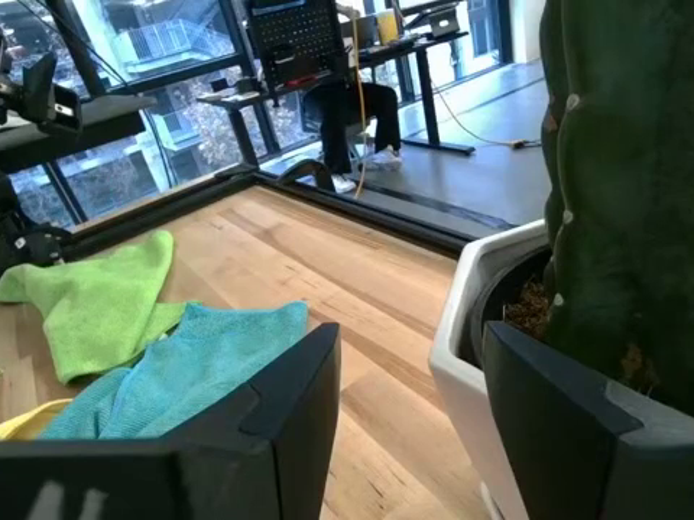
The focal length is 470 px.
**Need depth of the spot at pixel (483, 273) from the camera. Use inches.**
8.1 inches.

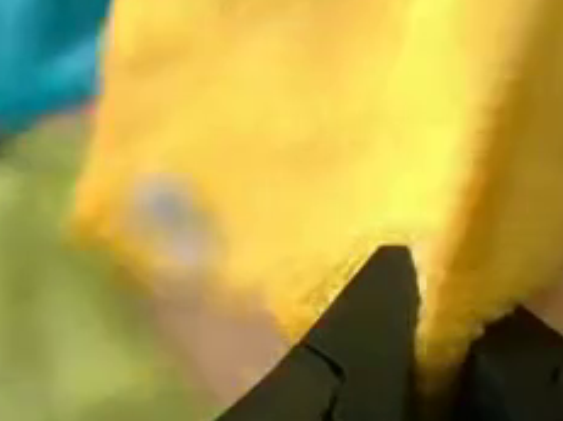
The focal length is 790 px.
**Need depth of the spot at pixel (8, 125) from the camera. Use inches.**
12.4 inches.

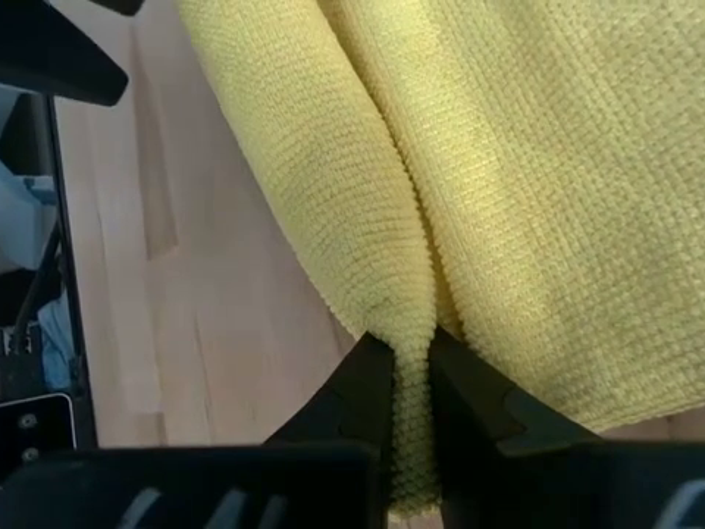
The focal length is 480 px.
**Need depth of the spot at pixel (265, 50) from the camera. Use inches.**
4.6 inches.

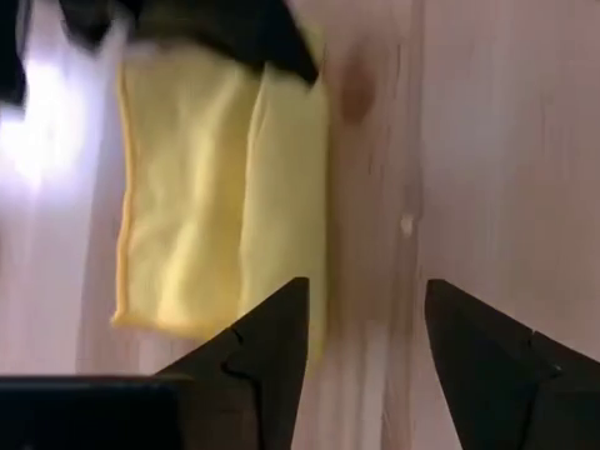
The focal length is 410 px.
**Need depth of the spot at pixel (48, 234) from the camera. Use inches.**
9.7 inches.

